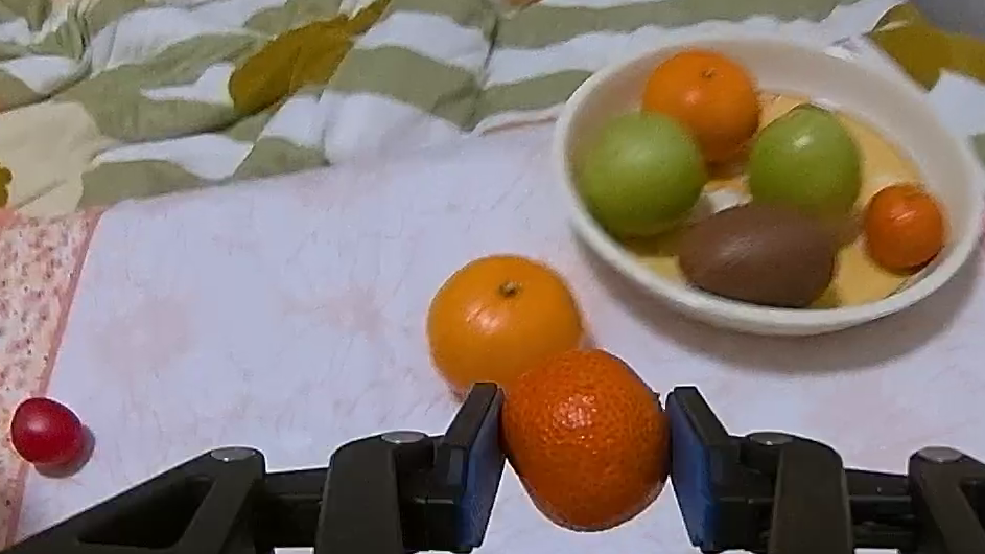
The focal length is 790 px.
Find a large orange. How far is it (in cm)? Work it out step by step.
Pixel: (583, 426)
Endpoints: (543, 361), (633, 517)
Apparent span = sqrt((633 - 543)^2 + (517 - 361)^2) = 180 px
True span: about 3.1 cm
Depth = focal length * true span / apparent span = 790 * 3.1 / 180 = 13.6 cm
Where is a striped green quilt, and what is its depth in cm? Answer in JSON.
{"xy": [38, 64], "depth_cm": 81.2}
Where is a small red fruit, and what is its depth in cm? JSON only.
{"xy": [49, 436], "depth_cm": 25.8}
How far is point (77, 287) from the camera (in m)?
0.340
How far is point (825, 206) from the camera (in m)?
0.319
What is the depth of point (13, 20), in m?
0.842
